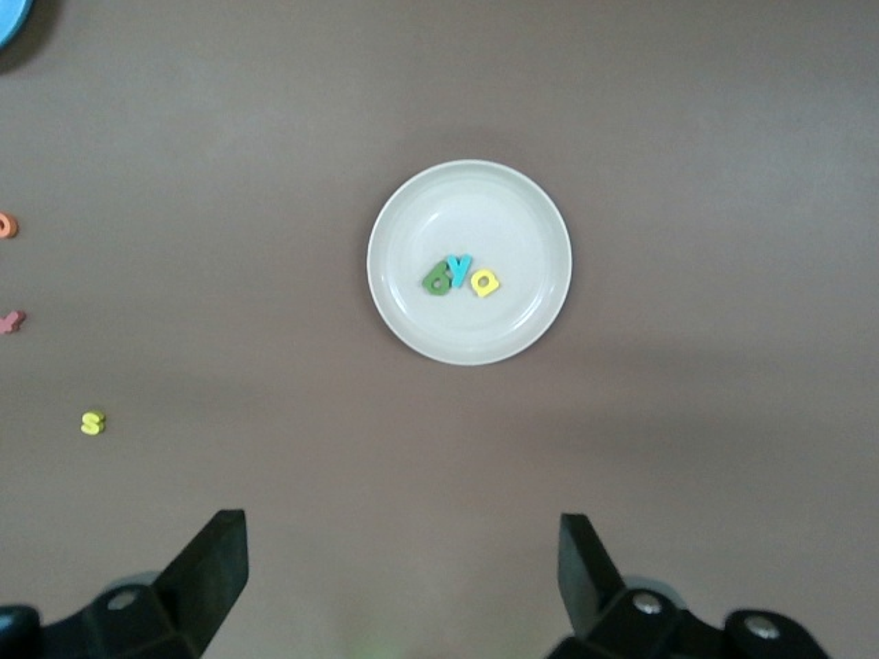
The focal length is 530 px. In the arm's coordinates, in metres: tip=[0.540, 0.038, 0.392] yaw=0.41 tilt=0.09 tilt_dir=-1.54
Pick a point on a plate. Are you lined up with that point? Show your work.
Plate: at (481, 209)
Going straight down, the gripper lands at: (441, 314)
Gap right in the picture: about 0.040 m
Gap up in the picture: about 0.105 m
Picture right, in the arm's axes = (cos(yaw), sin(yaw)) = (cos(0.41), sin(0.41)) = (0.917, 0.399)
Picture up, in the arm's axes = (-sin(yaw), cos(yaw)) = (-0.399, 0.917)
Move = gap right * picture right + gap up * picture up = 0.040 * (0.917, 0.399) + 0.105 * (-0.399, 0.917) = (-0.005, 0.112) m
Goal = tip + move = (0.540, 0.038) + (-0.005, 0.112) = (0.535, 0.150) m
Distance to move = sqrt((-0.005)^2 + 0.112^2) = 0.112 m
Lined up (within 0.02 m)? 0.112 >= 0.02, so no
